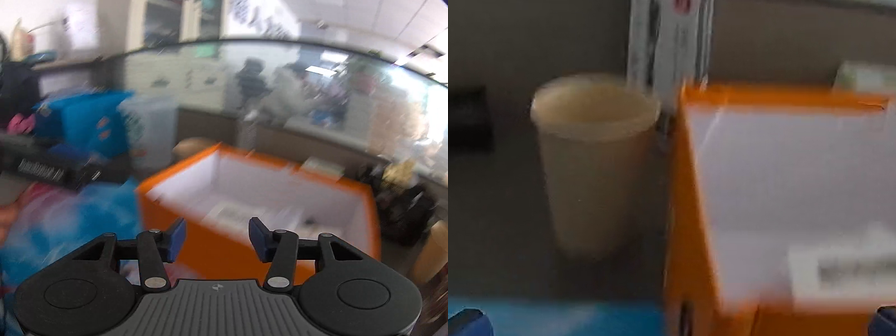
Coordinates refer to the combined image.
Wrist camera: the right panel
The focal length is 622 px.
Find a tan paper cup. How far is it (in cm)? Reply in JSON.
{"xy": [594, 165], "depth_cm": 34.6}
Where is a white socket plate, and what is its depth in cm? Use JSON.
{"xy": [865, 269], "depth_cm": 32.1}
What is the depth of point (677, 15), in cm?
45.9
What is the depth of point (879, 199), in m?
0.416
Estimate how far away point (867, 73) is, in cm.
52.4
